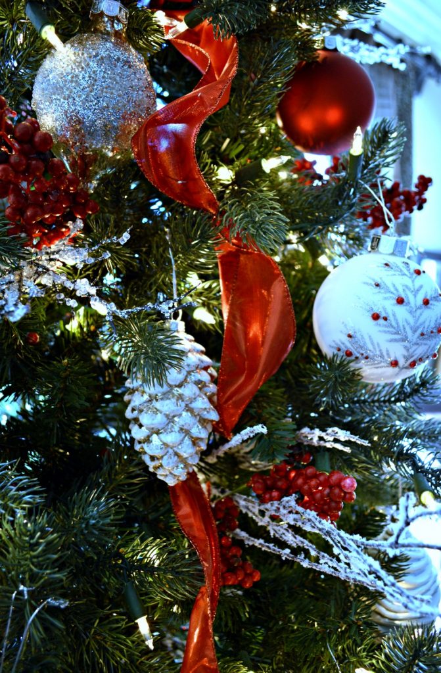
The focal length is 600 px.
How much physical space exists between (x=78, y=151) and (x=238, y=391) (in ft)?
0.77

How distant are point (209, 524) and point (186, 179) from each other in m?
0.28

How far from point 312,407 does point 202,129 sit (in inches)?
11.6

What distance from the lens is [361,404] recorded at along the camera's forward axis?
61cm

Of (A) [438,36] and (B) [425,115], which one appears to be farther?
(B) [425,115]

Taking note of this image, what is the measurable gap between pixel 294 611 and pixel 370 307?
290 millimetres

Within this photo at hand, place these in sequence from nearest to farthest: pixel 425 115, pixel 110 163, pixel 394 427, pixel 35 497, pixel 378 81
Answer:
pixel 35 497 → pixel 110 163 → pixel 394 427 → pixel 378 81 → pixel 425 115

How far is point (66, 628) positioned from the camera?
16.6 inches

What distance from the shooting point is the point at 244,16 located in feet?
1.55

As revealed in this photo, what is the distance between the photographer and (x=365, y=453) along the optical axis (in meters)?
0.59

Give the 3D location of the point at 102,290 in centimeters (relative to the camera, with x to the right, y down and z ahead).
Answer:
(-10, -4, 52)

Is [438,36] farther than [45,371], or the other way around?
[438,36]

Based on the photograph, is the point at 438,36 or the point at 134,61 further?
the point at 438,36

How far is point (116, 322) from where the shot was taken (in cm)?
48

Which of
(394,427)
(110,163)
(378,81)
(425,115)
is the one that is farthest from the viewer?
(425,115)

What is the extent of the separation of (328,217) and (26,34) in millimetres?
317

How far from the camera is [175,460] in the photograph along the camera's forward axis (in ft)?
1.54

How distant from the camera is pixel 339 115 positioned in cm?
63

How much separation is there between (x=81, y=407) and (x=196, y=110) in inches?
10.1

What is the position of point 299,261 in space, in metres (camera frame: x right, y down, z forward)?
(0.09, -0.09, 0.72)

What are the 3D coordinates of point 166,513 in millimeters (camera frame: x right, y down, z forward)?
(-50, 166, 562)

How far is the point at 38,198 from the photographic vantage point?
15.7 inches

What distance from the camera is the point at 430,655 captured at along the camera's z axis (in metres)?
0.45
